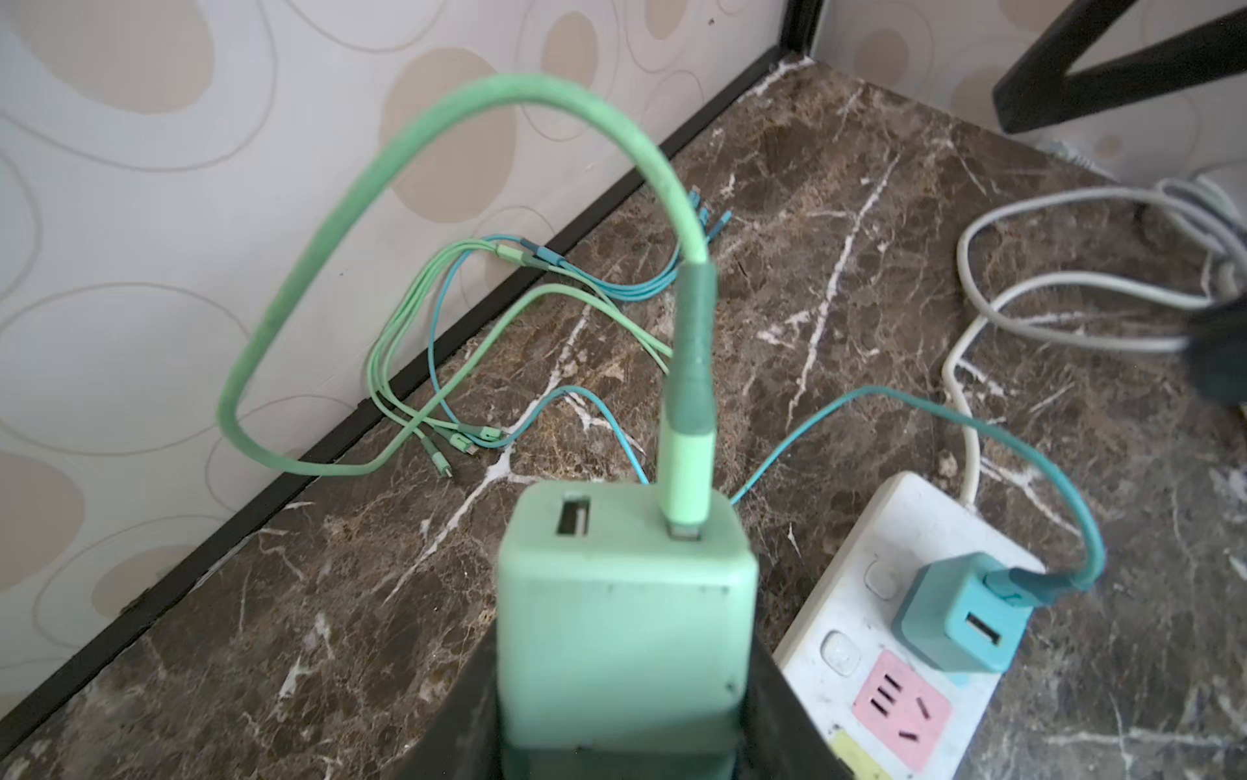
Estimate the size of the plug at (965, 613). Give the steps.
Physical size ≈ 5.3 cm
Edge pixels: (938, 669), (994, 558)
Apparent size = √((994 - 938)² + (669 - 558)²) = 124 px
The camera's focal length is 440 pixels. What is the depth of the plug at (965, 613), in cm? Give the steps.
Depth = focal length · physical size / apparent size = 440 · 5.3 / 124 = 18.8 cm
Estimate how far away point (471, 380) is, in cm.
33.0
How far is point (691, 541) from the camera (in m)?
0.07
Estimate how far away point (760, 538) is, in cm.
26.7
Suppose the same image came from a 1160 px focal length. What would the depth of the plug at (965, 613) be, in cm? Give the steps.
Depth = focal length · physical size / apparent size = 1160 · 5.3 / 124 = 49.6 cm
